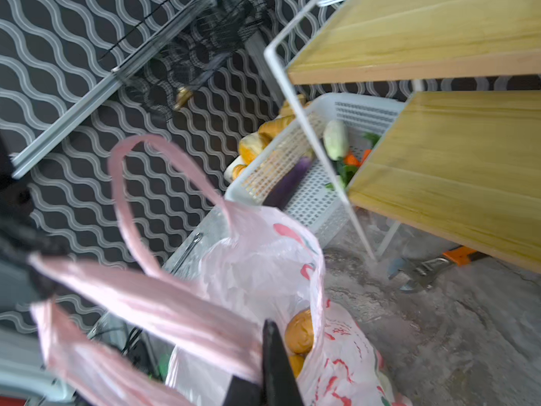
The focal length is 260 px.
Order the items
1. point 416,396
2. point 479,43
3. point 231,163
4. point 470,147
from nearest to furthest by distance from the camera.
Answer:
1. point 479,43
2. point 470,147
3. point 416,396
4. point 231,163

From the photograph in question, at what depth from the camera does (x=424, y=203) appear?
28.0cm

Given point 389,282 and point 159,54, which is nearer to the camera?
point 389,282

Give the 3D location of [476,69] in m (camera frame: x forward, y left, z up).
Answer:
(0.131, -0.105, 0.064)

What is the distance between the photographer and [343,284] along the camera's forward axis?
0.45 m

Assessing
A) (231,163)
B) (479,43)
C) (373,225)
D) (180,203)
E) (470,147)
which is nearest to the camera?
(479,43)

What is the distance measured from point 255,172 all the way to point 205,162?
0.809ft

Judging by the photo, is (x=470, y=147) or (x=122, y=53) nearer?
(x=470, y=147)

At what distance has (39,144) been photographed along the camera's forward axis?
50.6 cm

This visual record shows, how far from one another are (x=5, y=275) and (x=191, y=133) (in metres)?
0.70

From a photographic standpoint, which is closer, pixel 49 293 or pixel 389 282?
pixel 49 293

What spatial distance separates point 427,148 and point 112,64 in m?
0.64

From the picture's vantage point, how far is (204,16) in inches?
25.11

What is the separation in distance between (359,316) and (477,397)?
5.67 inches

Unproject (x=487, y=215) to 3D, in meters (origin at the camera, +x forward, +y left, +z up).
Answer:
(0.245, -0.201, -0.010)

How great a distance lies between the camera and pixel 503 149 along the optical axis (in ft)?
0.89

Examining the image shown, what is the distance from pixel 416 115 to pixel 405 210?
0.15 m

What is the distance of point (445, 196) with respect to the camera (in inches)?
10.74

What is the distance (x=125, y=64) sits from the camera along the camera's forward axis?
0.56m

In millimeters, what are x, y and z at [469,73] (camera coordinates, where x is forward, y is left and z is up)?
(134, -104, 64)

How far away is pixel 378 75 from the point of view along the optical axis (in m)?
0.17

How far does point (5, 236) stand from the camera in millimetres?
73

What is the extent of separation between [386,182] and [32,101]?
67.0 cm
